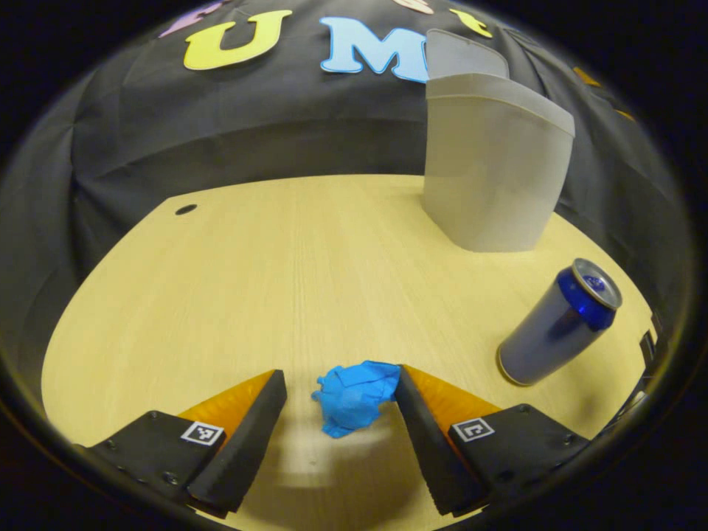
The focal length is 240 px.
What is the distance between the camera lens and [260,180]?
0.64 meters

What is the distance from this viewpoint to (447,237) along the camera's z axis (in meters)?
0.36

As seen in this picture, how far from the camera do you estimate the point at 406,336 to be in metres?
0.20

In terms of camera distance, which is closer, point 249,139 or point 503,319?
point 503,319

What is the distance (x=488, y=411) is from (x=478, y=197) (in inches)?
11.27

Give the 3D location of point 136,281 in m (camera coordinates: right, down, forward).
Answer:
(-0.319, 0.022, 0.239)

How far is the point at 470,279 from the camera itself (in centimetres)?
27.5

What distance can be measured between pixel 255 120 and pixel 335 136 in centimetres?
23.7

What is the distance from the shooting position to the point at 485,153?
228mm

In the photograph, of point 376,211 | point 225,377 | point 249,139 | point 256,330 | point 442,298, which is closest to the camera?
point 225,377

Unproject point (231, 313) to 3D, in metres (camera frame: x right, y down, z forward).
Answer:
(-0.125, 0.055, 0.215)

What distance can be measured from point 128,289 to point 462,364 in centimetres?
43.0

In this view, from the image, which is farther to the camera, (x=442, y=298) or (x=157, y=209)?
(x=157, y=209)

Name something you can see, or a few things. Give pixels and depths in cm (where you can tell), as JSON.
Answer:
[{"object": "grey bin", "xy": [493, 167], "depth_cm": 23.4}, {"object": "crumpled blue paper", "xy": [353, 394], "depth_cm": 11.7}, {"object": "wooden desktop", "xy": [273, 281], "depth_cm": 25.8}, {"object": "blue pop can", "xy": [557, 320]}]

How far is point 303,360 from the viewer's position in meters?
0.18

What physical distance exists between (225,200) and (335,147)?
13.95 inches

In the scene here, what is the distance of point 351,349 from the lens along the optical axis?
19.1 centimetres

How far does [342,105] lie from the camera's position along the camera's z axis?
524 millimetres
